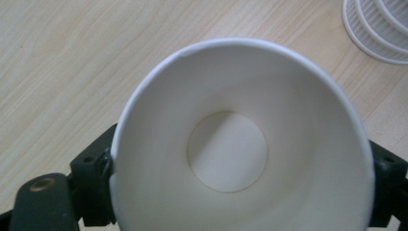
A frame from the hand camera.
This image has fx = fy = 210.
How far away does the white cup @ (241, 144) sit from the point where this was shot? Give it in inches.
5
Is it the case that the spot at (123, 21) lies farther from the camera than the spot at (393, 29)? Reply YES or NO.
YES
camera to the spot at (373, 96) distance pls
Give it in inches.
6
